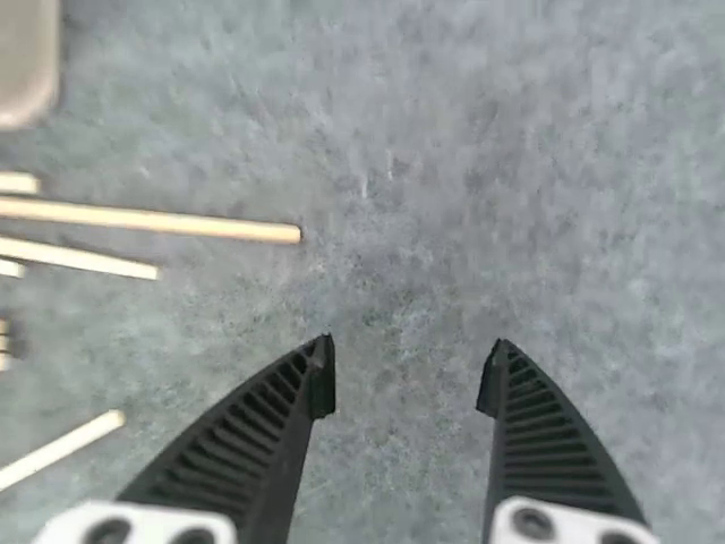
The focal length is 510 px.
Operator: The point at x=194, y=402: more than 20 in from the lens or not? Reply YES or NO.
Robot: NO
Operator: Work out how far the point at x=346, y=415 is from the camera's viewpoint. (in inches)
Robot: 6.8 in
Operator: Tell me the distance from the viewpoint to the point at x=296, y=121. (in inches)
Robot: 7.4 in
